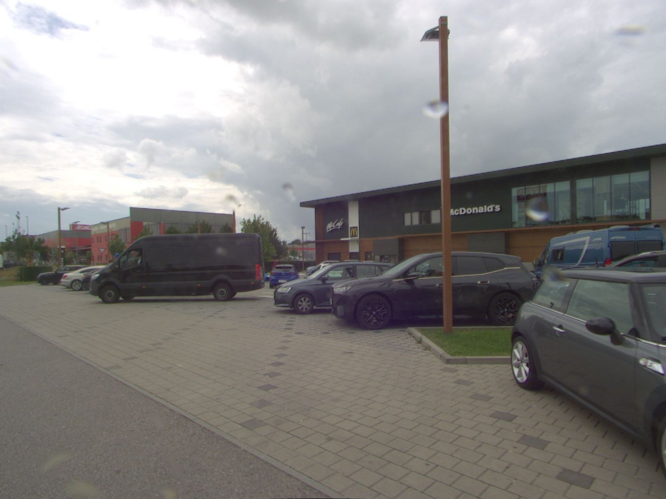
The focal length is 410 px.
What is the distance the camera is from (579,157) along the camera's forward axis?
34.1 metres

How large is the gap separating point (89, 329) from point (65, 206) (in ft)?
97.9

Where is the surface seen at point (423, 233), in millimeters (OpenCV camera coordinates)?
(10022, -1752, 45752)

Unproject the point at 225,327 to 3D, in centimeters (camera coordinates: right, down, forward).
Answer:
(-255, 176, 953)

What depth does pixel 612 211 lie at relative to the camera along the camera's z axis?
1345 inches

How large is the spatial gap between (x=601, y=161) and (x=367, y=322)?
32.6m

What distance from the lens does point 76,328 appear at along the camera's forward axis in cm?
942

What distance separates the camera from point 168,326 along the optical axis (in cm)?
973

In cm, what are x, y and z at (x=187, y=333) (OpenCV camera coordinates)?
(-318, 175, 873)

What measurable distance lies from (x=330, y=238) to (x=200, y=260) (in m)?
39.7

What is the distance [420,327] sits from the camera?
8.90 metres

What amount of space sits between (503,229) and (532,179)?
5.07 meters

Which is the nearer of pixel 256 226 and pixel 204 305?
pixel 204 305

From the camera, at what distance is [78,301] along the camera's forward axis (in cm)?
1600

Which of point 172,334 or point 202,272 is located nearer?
point 172,334

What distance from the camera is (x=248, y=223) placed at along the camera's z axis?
1299 inches

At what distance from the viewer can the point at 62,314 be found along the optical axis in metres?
11.7

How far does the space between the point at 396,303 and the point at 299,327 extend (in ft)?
7.44

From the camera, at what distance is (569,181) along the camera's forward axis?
1446 inches

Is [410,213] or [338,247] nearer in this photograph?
[410,213]

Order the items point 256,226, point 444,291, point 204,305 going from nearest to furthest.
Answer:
point 444,291
point 204,305
point 256,226

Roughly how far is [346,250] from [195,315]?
42.4 meters

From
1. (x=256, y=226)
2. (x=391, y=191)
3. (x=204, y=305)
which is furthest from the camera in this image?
(x=391, y=191)
